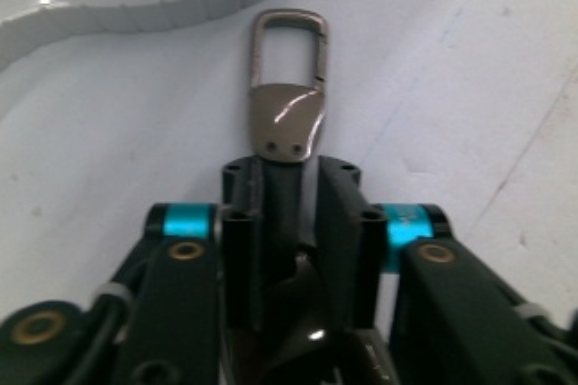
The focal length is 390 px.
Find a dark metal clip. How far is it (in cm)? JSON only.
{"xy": [286, 109], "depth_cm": 9.2}
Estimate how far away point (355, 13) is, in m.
0.112
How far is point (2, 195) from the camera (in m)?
0.113
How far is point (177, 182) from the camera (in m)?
0.112
